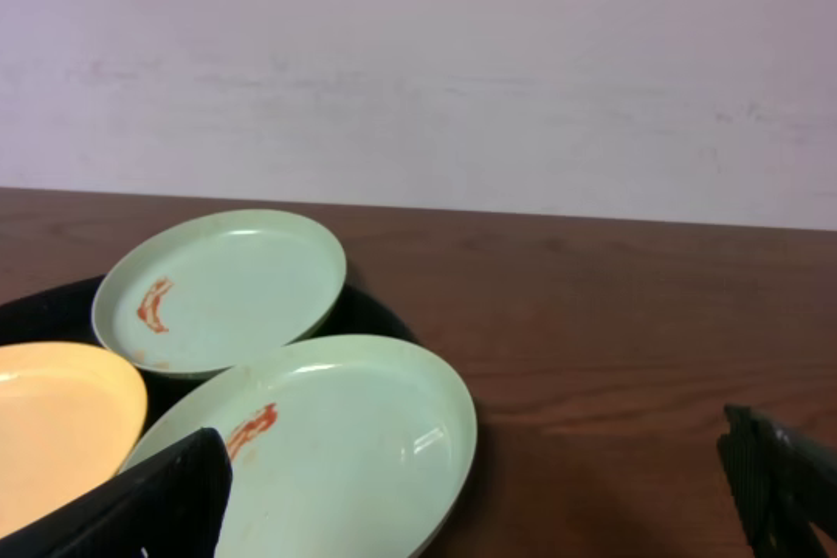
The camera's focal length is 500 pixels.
Is the black tray @ [48, 316] located at the right of the gripper, in this picture?
A. Yes
B. No
Answer: B. No
please estimate depth for the yellow plate @ [58, 392]
A. 653 mm
B. 321 mm
C. 1327 mm
Answer: B. 321 mm
Along the gripper's forward direction, how far do the fingertips have left to the black tray @ [48, 316]?
A. 260 mm
B. 476 mm
Answer: A. 260 mm
What's the left-right separation from the fingertips to the yellow plate @ [58, 392]?
A. 262 mm to the left
B. 262 mm to the right
Answer: A. 262 mm to the left
